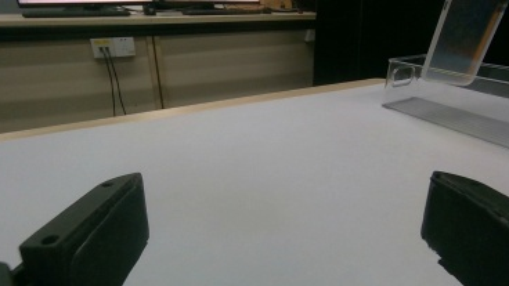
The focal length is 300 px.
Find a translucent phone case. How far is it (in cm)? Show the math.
Pixel: (465, 35)
Endpoints: (435, 28), (487, 47)
Size in the image = √((487 - 435)² + (47 - 28)²) = 55 px
Real size ≈ 7.1 cm
Depth = focal length × real size / size in the image = 300 × 7.1 / 55 = 38.7 cm
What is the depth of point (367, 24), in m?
1.27
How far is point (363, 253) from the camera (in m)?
0.21
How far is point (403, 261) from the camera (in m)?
0.20
